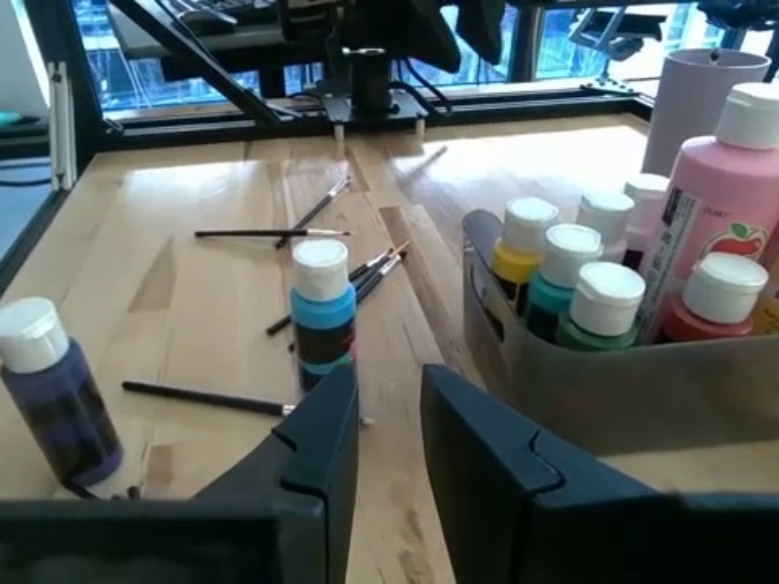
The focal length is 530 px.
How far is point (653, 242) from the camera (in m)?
0.278
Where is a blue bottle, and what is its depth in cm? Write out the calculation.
Location: (323, 299)
Edge pixels: (291, 316), (354, 316)
Size in the image = 354 - 291 = 63 px
Actual size ≈ 3.2 cm
Distance from the camera = focal length × actual size / size in the image = 530 × 3.2 / 63 = 26.9 cm
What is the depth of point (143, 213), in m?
0.517
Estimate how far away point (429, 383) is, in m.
0.095
